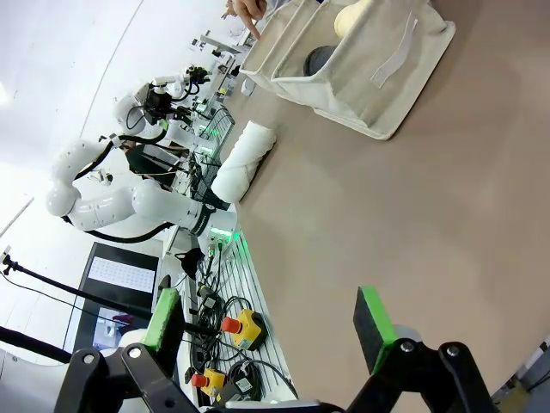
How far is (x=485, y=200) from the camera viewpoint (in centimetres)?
24.4

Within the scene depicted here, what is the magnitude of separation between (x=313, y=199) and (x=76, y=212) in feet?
2.727

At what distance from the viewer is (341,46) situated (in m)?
0.321

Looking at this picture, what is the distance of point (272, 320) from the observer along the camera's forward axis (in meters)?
0.474

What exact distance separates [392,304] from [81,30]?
5.232 meters

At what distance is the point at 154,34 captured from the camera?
12.809 ft

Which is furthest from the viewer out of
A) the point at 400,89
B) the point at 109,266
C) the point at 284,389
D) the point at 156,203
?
the point at 109,266

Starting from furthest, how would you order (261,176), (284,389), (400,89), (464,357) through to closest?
(261,176)
(284,389)
(400,89)
(464,357)

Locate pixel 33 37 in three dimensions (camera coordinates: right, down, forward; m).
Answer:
(-3.747, -2.711, 3.169)

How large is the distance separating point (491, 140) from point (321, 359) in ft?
1.029

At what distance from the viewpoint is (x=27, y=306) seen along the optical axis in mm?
2235

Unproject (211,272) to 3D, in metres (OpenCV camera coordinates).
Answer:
(-0.248, 0.232, 1.189)

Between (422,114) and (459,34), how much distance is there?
0.462 feet

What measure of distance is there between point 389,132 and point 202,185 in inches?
75.26

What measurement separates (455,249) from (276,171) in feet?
1.559

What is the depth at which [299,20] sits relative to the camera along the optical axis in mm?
562

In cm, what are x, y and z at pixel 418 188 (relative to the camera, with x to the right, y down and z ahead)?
(16.2, -2.8, 32.5)

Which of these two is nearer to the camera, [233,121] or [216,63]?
[233,121]

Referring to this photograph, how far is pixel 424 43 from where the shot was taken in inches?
14.28

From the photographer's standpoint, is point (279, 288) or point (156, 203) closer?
point (279, 288)

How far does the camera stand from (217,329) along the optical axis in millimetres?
958

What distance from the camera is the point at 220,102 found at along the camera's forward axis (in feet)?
9.913

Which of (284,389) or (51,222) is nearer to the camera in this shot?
(284,389)
